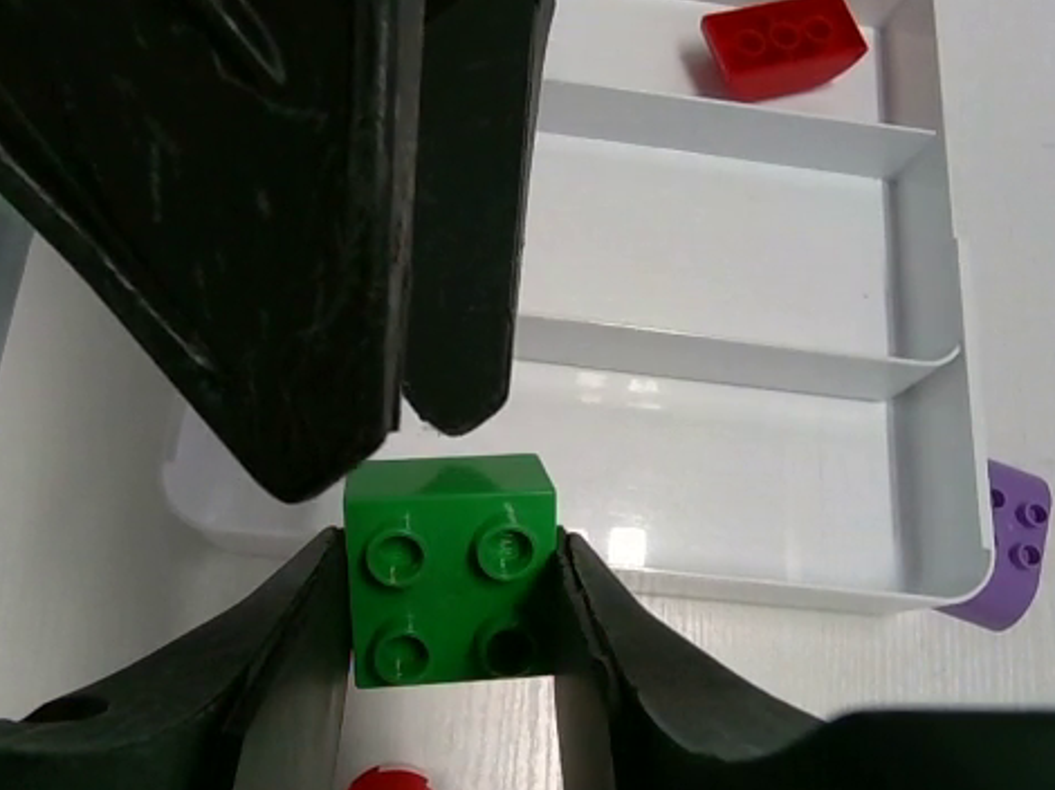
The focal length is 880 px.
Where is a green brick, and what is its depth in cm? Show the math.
Pixel: (450, 537)
Edge pixels: (349, 574), (544, 566)
Apparent size = sqrt((544 - 349)^2 + (574 - 566)^2) = 195 px
True size ≈ 2.9 cm
Distance = focal length * true size / apparent size = 880 * 2.9 / 195 = 13.1 cm
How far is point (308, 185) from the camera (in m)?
0.075
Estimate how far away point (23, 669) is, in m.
0.290
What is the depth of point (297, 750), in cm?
10.4
